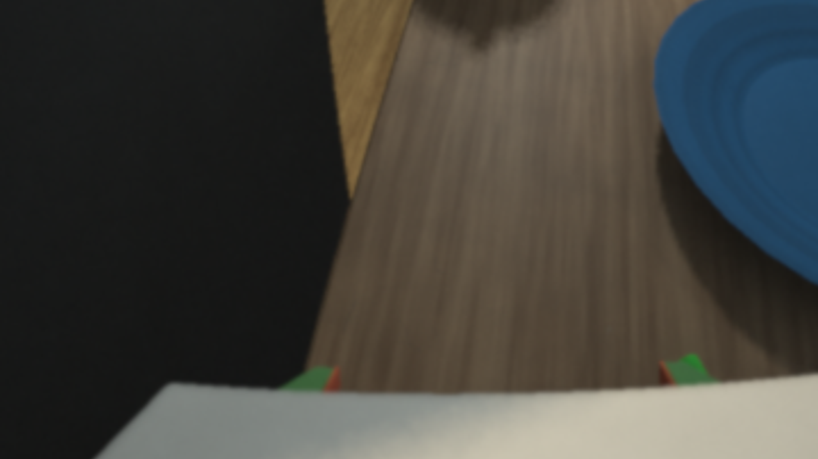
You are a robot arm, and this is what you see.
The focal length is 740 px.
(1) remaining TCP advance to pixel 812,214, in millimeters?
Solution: About 153 mm, forward only.
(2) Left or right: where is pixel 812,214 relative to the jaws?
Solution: Hmm, right.
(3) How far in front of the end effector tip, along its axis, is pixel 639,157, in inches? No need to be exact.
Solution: I'd say 7 in.
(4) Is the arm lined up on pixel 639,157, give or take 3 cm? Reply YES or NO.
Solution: NO
